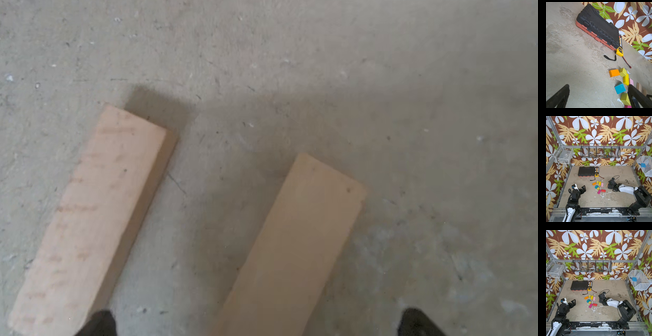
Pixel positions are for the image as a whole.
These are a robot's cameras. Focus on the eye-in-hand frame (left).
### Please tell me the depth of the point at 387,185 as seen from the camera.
Around 12.9 cm.

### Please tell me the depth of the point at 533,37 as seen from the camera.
Around 12.8 cm.

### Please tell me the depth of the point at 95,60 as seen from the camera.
Around 13.4 cm.

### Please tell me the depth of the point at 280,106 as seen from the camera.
Around 13.1 cm.

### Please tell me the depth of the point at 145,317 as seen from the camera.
Around 13.2 cm.

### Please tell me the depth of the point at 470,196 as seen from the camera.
Around 12.8 cm.

